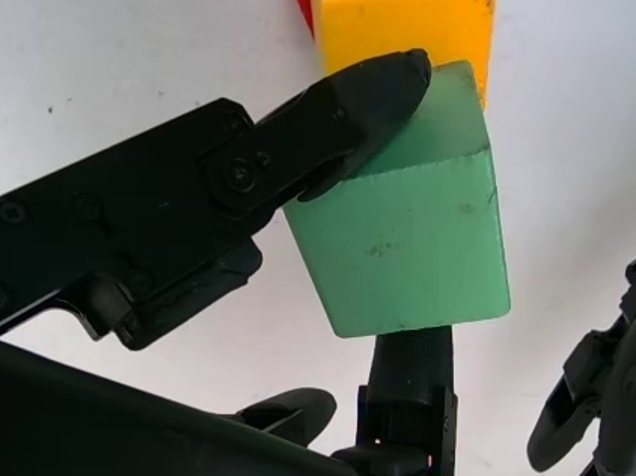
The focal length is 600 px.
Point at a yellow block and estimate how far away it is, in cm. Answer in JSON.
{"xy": [379, 5], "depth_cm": 15.6}
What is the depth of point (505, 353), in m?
0.436
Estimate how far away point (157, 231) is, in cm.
8.3
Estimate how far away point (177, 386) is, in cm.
43.1
